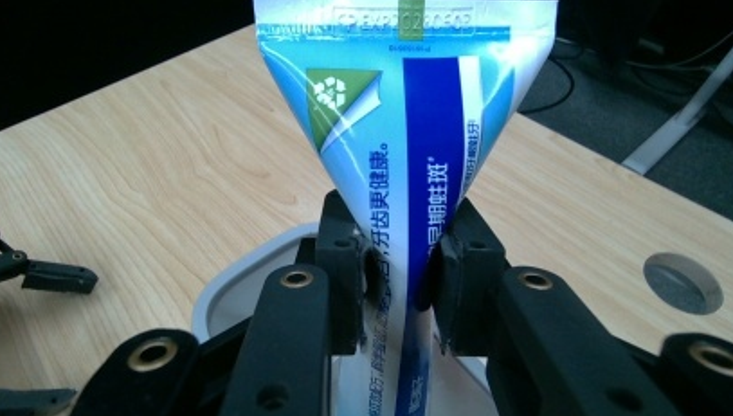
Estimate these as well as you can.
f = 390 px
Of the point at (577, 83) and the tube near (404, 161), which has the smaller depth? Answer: The tube near (404, 161)
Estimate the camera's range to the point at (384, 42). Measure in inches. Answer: About 3.1 in
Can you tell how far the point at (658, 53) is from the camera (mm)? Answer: About 1603 mm
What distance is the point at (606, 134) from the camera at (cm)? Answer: About 132.5 cm
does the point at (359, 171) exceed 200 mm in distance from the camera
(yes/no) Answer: No
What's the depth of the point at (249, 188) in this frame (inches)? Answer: About 13.4 in
